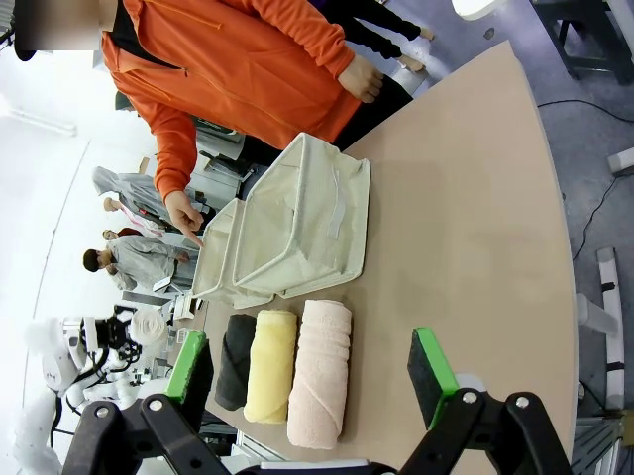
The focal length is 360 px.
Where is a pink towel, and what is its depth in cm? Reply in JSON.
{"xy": [320, 385], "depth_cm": 46.7}
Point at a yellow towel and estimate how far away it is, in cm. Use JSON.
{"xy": [275, 327], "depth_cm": 64.0}
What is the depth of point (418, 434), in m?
0.367
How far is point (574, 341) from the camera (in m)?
0.254
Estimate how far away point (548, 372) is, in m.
0.266
